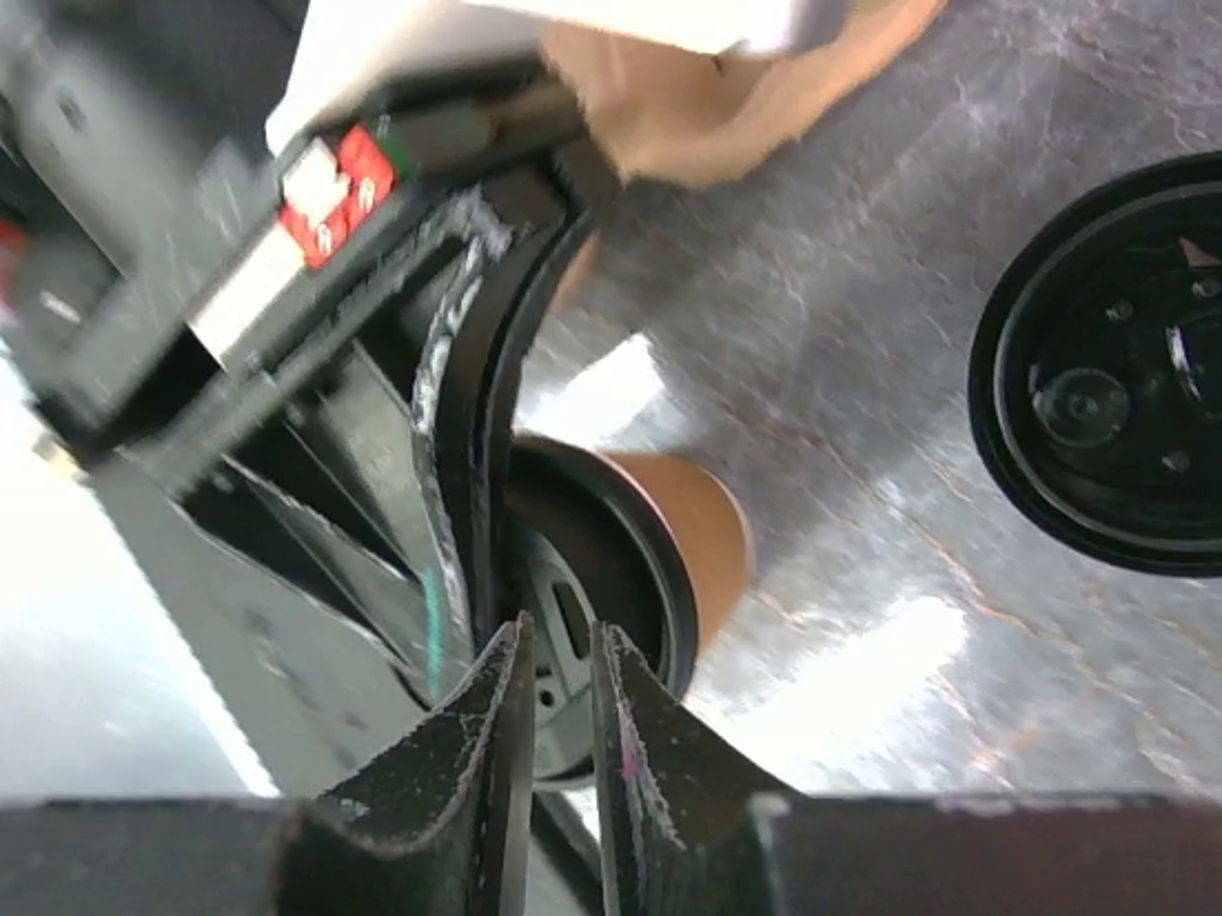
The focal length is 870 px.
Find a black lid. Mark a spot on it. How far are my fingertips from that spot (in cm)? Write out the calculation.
Where the fingertips would meet: at (561, 647), depth ≈ 14.9 cm
Black lid: at (1125, 395), depth ≈ 20.2 cm
Ahead = object depth - fingertip depth = 20.2 - 14.9 = 5.3 cm
Right of the fingertips ≈ 13.2 cm
Down from the fingertips ≈ -5.1 cm
Distance = sqrt(ahead^2 + right^2 + down^2) = sqrt(5.3^2 + 13.2^2 + (-5.1)^2) = 15.1 cm
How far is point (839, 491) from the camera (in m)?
0.26
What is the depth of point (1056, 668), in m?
0.24
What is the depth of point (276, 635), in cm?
38.9
